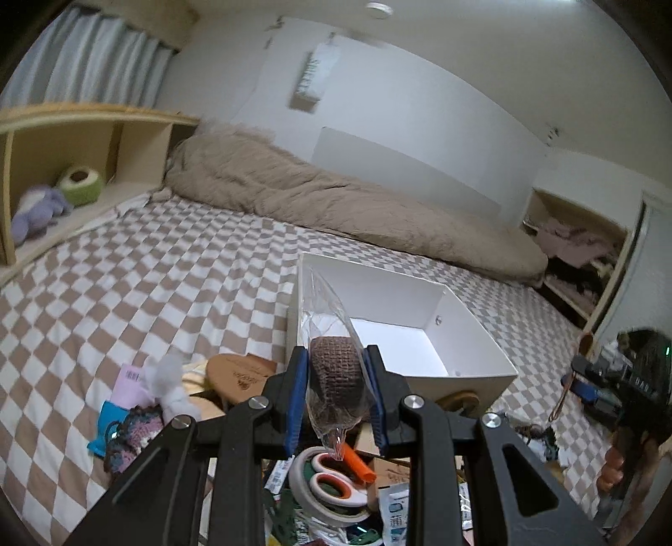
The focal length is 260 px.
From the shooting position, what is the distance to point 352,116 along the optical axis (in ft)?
3.351

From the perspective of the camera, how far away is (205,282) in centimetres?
45.0

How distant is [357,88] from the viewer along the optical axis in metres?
0.948

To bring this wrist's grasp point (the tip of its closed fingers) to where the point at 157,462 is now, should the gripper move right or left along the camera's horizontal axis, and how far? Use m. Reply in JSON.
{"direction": "left", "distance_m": 0.049}

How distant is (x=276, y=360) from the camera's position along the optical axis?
0.361 m

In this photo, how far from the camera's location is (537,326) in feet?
2.548

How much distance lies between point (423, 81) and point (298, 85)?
0.624 m

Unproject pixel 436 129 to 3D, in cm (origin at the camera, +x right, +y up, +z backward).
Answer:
(53.1, 81.7, -107.2)

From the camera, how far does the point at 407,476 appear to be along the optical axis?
0.199m

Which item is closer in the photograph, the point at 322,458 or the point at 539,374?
the point at 322,458

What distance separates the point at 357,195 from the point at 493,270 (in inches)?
28.64

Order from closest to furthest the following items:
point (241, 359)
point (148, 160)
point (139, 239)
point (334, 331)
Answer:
point (334, 331), point (241, 359), point (139, 239), point (148, 160)

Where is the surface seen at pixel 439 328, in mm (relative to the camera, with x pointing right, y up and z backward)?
(217, -84, -495)

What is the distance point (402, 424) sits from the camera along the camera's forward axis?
0.233 ft

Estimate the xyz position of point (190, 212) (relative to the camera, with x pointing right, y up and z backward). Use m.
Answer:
(-0.446, 0.234, -0.695)

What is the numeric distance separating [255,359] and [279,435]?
29.0 centimetres

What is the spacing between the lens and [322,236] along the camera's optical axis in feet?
2.966

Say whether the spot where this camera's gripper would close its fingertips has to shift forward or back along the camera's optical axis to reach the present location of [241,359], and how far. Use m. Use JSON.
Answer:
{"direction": "forward", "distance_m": 0.168}

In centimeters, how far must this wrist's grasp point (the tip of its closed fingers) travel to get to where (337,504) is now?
14.8

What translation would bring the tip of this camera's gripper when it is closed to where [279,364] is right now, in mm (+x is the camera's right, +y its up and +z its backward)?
(-76, -75, -224)

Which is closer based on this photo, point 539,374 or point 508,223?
point 539,374

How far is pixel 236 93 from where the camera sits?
0.889 meters

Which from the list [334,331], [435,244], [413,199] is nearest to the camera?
[334,331]

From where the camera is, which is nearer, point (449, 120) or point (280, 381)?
point (280, 381)

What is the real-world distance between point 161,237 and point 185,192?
35.0cm

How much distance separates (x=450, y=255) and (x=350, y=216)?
46.3cm

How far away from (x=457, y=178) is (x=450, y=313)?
1.089 meters
